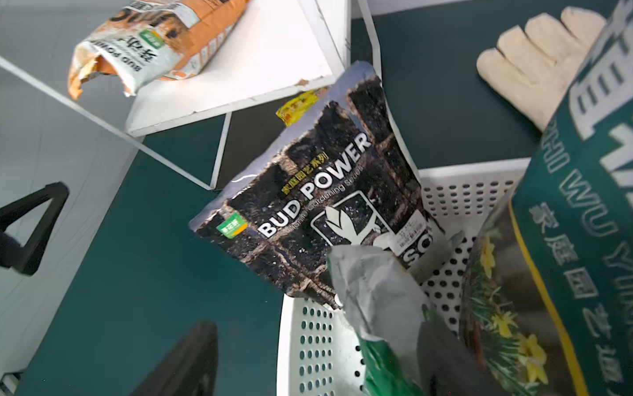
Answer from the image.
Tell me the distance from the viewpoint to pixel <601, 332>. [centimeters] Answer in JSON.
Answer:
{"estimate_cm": 11.9}
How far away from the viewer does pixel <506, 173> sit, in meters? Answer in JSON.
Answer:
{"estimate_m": 0.263}
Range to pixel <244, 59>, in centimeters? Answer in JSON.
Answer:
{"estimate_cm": 32.2}
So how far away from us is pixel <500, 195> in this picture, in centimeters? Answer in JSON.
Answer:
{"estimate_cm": 28.8}
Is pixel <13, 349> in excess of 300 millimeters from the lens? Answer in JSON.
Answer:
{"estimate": true}
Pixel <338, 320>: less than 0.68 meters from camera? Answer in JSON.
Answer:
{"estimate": true}
